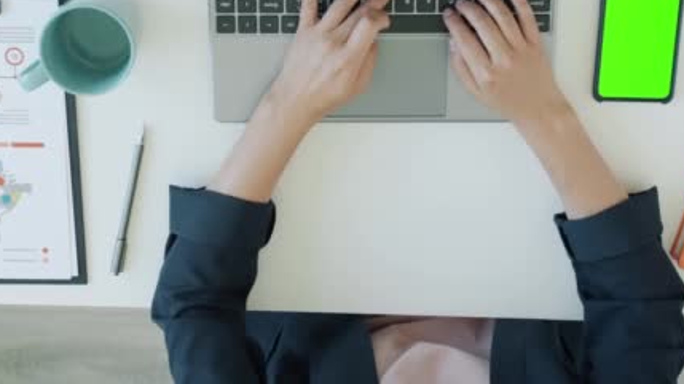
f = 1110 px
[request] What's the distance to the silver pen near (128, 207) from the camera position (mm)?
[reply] 998mm
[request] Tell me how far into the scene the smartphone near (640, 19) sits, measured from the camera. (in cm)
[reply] 96cm
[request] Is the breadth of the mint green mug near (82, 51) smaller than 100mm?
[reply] yes
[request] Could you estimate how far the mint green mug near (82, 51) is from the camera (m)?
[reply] 0.97m
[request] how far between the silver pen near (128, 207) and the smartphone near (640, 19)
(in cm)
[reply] 48cm
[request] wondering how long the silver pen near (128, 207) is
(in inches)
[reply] 5in
